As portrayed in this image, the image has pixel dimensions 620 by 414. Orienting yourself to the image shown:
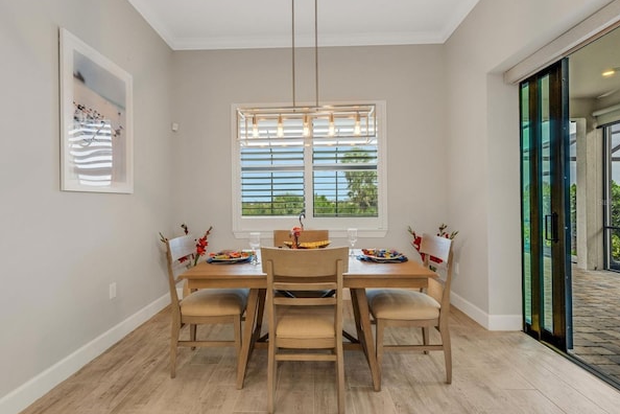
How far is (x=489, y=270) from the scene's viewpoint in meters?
3.15

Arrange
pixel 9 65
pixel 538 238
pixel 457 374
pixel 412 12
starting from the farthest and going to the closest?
pixel 412 12 → pixel 538 238 → pixel 457 374 → pixel 9 65

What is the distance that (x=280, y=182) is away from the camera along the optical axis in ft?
13.7

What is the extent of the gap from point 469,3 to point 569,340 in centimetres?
301

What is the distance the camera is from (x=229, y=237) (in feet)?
13.4

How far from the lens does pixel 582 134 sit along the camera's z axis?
249 cm

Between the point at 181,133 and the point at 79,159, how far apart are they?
5.90ft

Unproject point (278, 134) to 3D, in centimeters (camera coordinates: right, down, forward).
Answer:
(-25, -57, 269)

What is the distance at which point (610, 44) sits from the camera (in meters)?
2.18

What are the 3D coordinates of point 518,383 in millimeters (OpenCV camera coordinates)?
(1298, 1097, 2218)

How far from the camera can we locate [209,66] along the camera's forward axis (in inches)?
160

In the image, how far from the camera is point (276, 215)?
13.7 feet

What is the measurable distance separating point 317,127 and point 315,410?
3026 millimetres

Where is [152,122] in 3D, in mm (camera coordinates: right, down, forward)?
(-1635, -875, 3546)

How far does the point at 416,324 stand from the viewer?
2205 mm

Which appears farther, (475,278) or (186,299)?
(475,278)

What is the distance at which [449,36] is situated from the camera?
152 inches

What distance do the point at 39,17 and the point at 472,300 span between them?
4069 mm

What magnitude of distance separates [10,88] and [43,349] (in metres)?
1.52

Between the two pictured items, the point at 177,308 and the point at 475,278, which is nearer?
the point at 177,308

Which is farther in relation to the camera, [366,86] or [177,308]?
[366,86]

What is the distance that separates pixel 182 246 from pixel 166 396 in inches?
39.1

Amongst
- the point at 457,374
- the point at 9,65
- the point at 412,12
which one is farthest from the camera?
the point at 412,12
